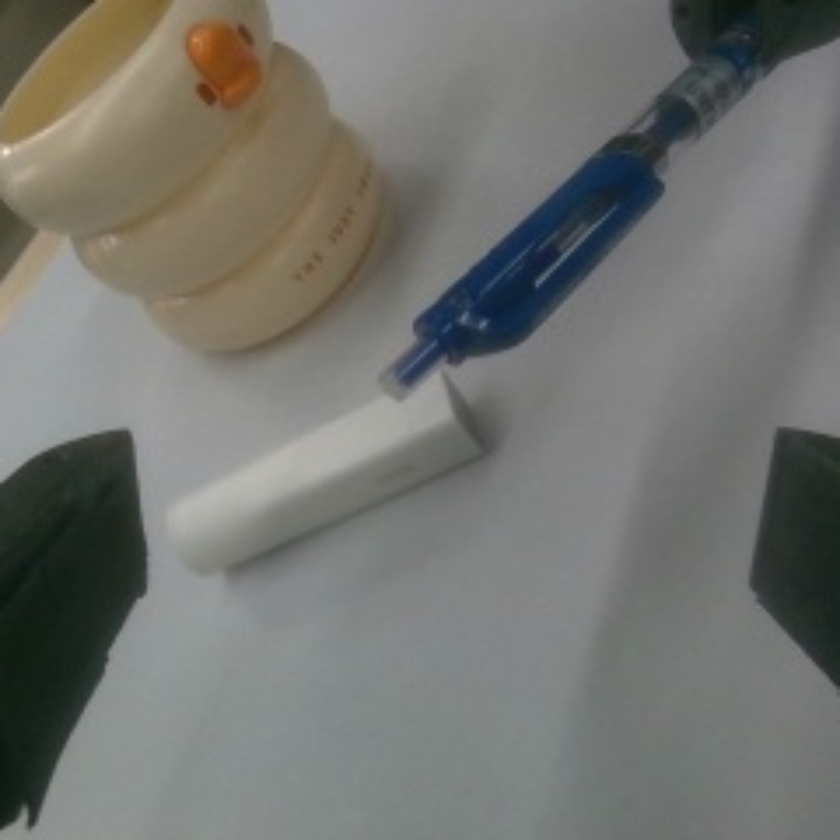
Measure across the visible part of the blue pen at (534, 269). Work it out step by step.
True span ≈ 9.3 cm
Endpoints: (397, 396), (757, 64)
Span in the image = √((757 - 397)² + (396 - 64)²) = 490 px
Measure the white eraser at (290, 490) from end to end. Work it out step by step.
True span ≈ 9.1 cm
Endpoints: (171, 545), (468, 410)
Span in the image = √((468 - 171)² + (545 - 410)²) = 326 px
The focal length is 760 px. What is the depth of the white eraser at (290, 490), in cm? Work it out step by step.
Distance = focal length × true span / span in the image = 760 × 9.1 / 326 = 21.2 cm
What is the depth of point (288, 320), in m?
0.259
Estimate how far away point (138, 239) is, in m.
0.232
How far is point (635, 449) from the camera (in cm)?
17.8
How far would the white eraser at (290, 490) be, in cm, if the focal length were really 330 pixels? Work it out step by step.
Distance = focal length × true span / span in the image = 330 × 9.1 / 326 = 9.2 cm
